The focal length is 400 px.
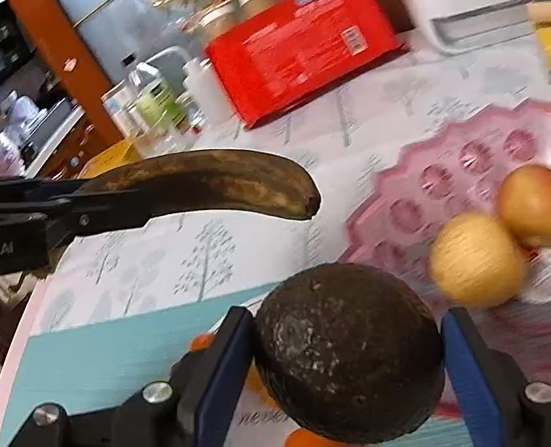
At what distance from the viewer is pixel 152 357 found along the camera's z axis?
0.408 m

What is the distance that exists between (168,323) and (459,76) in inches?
19.14

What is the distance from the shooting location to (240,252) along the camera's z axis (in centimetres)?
45.2

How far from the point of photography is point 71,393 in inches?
17.10

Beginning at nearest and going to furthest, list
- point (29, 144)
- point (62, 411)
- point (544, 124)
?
point (62, 411) → point (544, 124) → point (29, 144)

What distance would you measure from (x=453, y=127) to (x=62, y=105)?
199.6 cm

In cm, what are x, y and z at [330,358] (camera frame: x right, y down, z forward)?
(1.3, 3.4, 9.7)

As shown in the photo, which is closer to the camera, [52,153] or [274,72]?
[274,72]

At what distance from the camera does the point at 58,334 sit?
0.540 meters

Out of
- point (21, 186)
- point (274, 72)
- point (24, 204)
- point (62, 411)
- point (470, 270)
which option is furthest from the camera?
point (274, 72)

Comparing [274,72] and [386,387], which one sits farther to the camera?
[274,72]

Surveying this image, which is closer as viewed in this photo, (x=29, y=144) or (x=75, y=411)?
(x=75, y=411)

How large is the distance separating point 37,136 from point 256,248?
1644mm

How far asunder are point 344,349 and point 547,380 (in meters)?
0.172

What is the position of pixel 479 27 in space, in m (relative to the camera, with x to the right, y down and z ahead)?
(0.293, -0.294, 0.486)

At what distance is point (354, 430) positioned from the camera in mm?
96

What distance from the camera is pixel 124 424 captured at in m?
0.070

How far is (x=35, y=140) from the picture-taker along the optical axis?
5.187 ft

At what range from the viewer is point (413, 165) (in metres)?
0.317

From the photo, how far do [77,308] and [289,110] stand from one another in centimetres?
46.2

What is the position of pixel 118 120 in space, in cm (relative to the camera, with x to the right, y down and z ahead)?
(-36.4, -22.8, 84.6)

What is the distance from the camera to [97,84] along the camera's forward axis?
841 mm

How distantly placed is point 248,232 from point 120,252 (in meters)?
0.250
